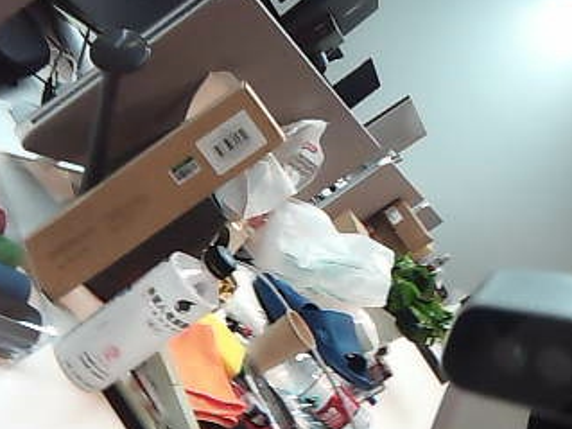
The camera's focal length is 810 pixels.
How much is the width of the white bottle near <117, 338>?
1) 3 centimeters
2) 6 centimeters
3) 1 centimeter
2
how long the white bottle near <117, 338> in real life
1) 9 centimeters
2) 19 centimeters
2
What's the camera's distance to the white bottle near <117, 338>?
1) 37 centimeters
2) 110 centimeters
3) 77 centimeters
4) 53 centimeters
3
